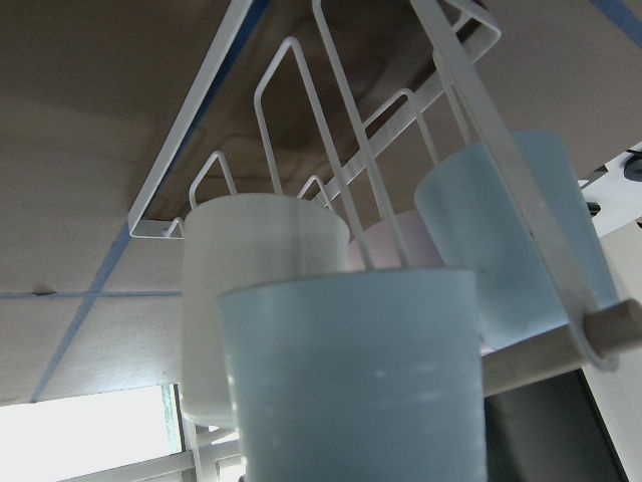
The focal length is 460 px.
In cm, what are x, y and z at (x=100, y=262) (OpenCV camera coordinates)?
(-17.6, 1.8, 36.8)

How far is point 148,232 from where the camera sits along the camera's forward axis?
327 mm

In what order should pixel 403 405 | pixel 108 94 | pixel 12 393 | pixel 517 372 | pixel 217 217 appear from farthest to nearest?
pixel 12 393 > pixel 108 94 > pixel 217 217 > pixel 517 372 > pixel 403 405

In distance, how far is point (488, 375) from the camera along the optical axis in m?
0.164

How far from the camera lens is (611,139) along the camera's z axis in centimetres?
41.1

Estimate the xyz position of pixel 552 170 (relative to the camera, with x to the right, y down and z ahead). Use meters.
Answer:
(0.098, -0.030, 0.198)

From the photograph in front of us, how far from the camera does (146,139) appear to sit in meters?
0.255

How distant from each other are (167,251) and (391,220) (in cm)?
26.9

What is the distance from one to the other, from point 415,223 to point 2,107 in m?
0.209

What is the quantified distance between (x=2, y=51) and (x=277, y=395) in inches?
7.34

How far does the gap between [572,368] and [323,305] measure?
0.305 ft

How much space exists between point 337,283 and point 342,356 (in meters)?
0.015

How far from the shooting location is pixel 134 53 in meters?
0.207

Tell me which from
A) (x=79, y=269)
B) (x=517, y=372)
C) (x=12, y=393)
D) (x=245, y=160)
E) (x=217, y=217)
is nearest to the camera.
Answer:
(x=517, y=372)

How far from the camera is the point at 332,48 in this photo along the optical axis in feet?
0.601

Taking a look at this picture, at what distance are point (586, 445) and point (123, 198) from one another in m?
0.567

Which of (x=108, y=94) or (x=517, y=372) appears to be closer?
(x=517, y=372)

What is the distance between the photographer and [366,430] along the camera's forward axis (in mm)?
96

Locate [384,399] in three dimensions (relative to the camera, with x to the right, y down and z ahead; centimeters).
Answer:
(1.3, 3.3, 9.7)

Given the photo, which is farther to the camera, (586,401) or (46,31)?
(586,401)

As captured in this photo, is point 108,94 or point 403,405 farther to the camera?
point 108,94

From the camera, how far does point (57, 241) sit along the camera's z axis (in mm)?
325

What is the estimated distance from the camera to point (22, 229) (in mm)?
302
